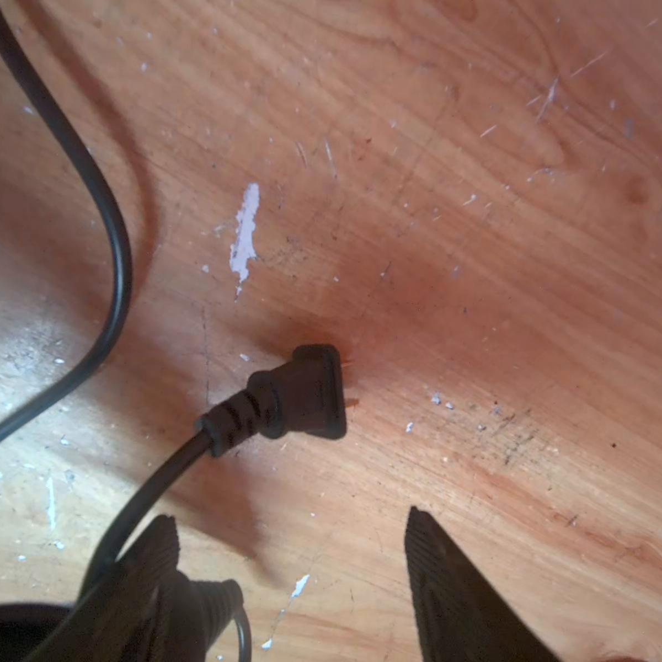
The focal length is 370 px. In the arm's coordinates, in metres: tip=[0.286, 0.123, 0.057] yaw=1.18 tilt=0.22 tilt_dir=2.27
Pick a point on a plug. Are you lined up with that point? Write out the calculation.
Plug: at (292, 398)
Where the gripper would land: (283, 432)
Gap right in the picture ≈ 0.001 m
Gap up in the picture ≈ 0.023 m
Picture right, in the arm's axes = (cos(yaw), sin(yaw)) = (cos(1.18), sin(1.18)) = (0.381, 0.925)
Picture up, in the arm's axes = (-sin(yaw), cos(yaw)) = (-0.925, 0.381)
Move = gap right * picture right + gap up * picture up = 0.001 * (0.381, 0.925) + 0.023 * (-0.925, 0.381) = (-0.021, 0.010) m
New position = tip + move = (0.286, 0.123) + (-0.021, 0.010) = (0.265, 0.133) m
Length of the move = sqrt((-0.021)^2 + 0.010^2) = 0.023 m
Lined up (within 0.02 m)? 0.023 >= 0.02, so no
